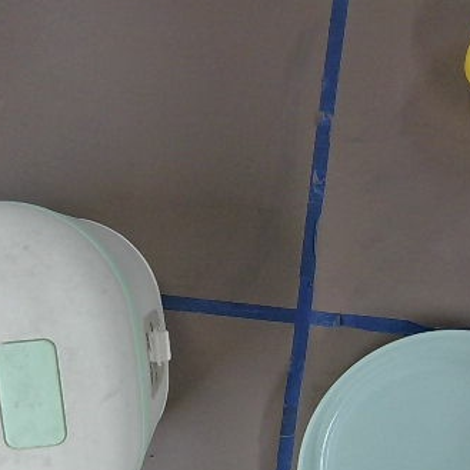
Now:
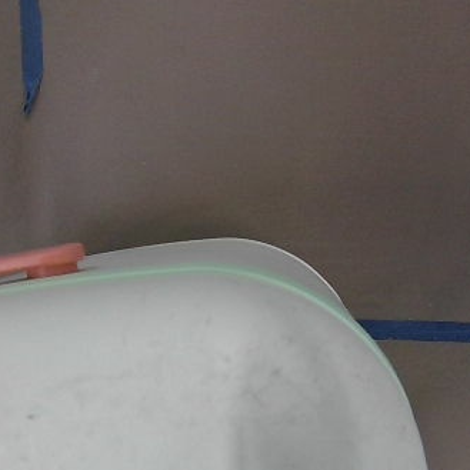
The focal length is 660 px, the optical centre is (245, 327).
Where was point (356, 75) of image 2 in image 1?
[182, 123]
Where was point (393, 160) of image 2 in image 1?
[205, 184]
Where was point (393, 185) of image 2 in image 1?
[205, 201]
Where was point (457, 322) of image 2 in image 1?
[247, 303]
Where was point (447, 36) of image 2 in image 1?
[245, 104]
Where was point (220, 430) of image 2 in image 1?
out of view
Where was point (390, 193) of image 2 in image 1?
[203, 207]
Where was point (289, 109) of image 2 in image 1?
[135, 142]
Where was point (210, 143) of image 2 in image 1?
[78, 160]
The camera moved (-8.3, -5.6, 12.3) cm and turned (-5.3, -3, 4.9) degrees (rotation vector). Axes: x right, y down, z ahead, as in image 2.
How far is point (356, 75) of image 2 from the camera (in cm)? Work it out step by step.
Same point in image 1: (182, 123)
Lens distortion: small
Corrected for the turn = (182, 123) rotated by (5.3, 3, -4.9) degrees = (195, 60)
Shift in x = 195 - 356 = -161 px
Pixels from centre = 195 - 245 = -50 px
Depth = (focal length * move right - pixels from centre * move ahead) / shift = (660 * (-8.3) - (-50) * 12.3) / (-161) = (-5478 - (-615)) / (-161) = -4863 / (-161) = 30.2 cm
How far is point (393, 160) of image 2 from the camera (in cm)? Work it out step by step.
Same point in image 1: (205, 184)
Lens distortion: small
Corrected for the turn = (205, 184) rotated by (5.3, 3, -4.9) degrees = (224, 122)
Shift in x = 224 - 393 = -169 px
Pixels from centre = 224 - 245 = -21 px
Depth = (focal length * move right - pixels from centre * move ahead) / shift = (660 * (-8.3) - (-21) * 12.3) / (-169) = (-5478 - (-258.3)) / (-169) = -5219.7 / (-169) = 30.9 cm
